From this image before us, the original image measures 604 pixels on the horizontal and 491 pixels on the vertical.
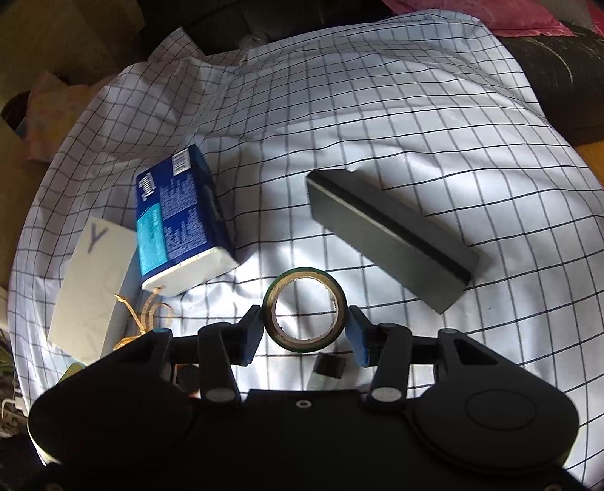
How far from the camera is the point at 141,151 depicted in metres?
0.461

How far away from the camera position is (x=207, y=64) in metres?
0.576

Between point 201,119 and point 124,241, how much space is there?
0.307 metres

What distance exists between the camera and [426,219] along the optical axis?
0.239 m

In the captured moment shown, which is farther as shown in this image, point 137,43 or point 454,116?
point 137,43

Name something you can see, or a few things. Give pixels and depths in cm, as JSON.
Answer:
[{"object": "tape roll", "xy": [305, 311], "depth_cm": 27.0}]

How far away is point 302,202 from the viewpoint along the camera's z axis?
12.31 inches

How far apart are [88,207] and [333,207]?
390 mm

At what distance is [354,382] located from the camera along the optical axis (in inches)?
9.11

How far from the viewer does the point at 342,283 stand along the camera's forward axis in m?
0.268

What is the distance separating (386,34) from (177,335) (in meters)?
0.690

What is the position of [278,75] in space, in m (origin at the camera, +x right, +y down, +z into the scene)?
(-0.050, -0.330, 0.472)

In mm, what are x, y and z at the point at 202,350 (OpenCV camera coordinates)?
(-31, 31, 77)

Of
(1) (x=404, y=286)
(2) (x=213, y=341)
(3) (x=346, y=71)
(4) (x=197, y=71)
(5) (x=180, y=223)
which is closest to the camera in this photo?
(2) (x=213, y=341)

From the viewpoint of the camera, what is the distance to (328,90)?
1.295 ft

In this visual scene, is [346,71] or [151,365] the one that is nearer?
[151,365]

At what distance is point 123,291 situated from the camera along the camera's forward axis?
0.282 metres

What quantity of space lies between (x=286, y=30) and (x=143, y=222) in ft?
2.870
